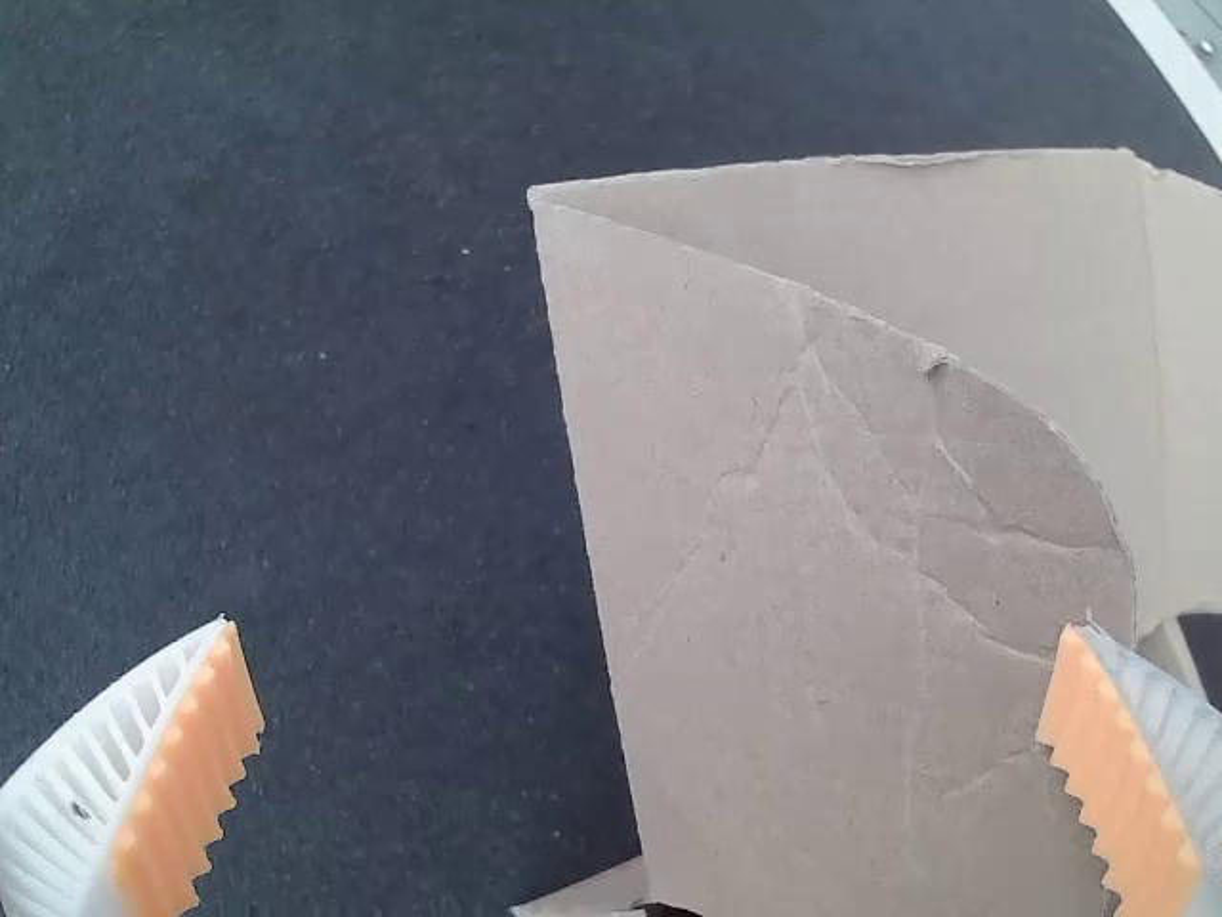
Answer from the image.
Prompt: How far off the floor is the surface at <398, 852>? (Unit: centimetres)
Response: approx. 0.0 cm

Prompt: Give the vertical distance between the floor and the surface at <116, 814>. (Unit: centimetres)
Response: approx. 16.3 cm

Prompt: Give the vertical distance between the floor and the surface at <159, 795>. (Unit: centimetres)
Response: approx. 15.8 cm

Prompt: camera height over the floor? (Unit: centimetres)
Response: approx. 27.2 cm

